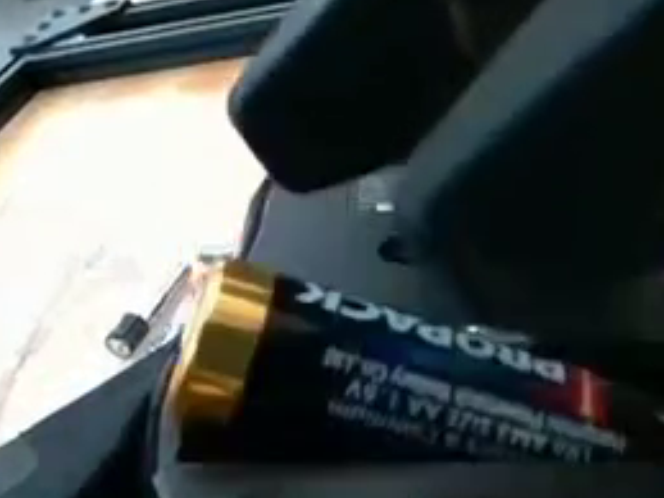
Which is nearer to the camera, would you say: the spot at pixel [142, 11] or the spot at pixel [557, 204]? the spot at pixel [557, 204]
I need the actual distance from the spot at pixel [142, 11] to the spot at pixel [557, 204], not the on-screen one. approx. 52.4 cm
From the spot at pixel [644, 6], how far is the spot at pixel [575, 360]? approx. 3.9 cm
How far are the spot at pixel [342, 68] and the spot at pixel [565, 219] from each other? approx. 3.4 cm
